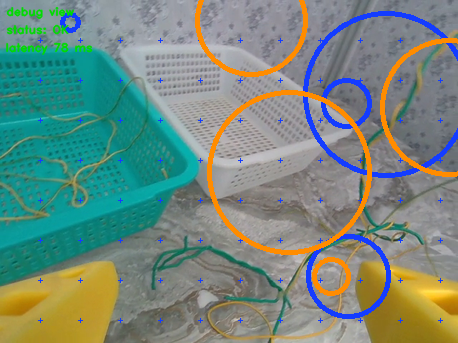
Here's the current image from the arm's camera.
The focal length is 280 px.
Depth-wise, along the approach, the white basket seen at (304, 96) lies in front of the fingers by 16.8 inches.
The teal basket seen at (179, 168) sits 8.8 inches from the gripper's fingertips.
